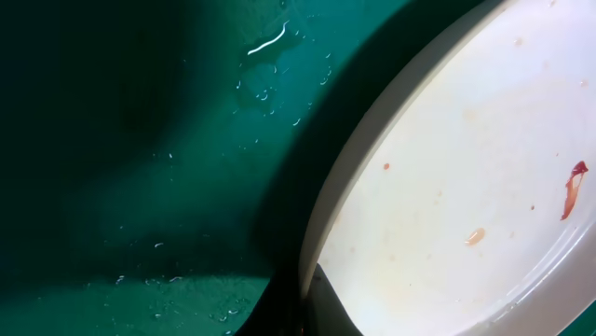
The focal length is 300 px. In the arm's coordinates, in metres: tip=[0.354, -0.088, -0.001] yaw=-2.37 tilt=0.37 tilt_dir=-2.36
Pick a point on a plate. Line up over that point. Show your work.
Plate: pixel (448, 186)
Spot straight below the gripper: (294, 270)
Error right in the picture ≈ 0.056 m
Error up in the picture ≈ 0.023 m
Picture right, in the arm's axes = (cos(yaw), sin(yaw)) = (cos(-2.37), sin(-2.37)) = (-0.717, -0.697)
Picture up, in the arm's axes = (-sin(yaw), cos(yaw)) = (0.697, -0.717)
Move = error right × picture right + error up × picture up = 0.056 × (-0.717, -0.697) + 0.023 × (0.697, -0.717) = (-0.024, -0.056) m
Target = tip + move = (0.354, -0.088) + (-0.024, -0.056) = (0.330, -0.144) m
Length of the move = √((-0.024)² + (-0.056)²) = 0.061 m
Lined up already (within 0.02 m)? 0.061 ≥ 0.02, so no
